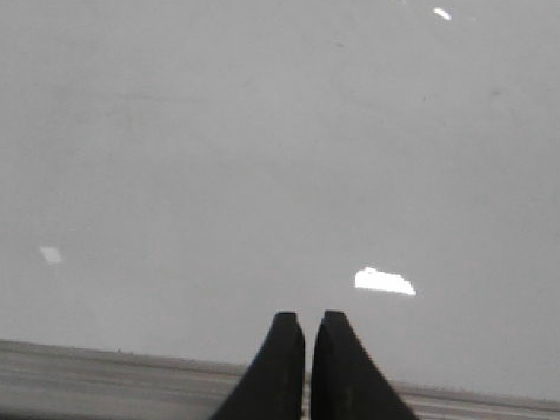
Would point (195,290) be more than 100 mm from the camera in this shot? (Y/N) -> Y
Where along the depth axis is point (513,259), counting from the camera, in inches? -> 6.6 in
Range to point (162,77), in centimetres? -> 17.7 cm
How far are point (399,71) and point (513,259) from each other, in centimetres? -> 6.5 cm
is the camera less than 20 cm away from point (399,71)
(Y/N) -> Y
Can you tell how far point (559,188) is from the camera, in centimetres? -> 16.6 cm
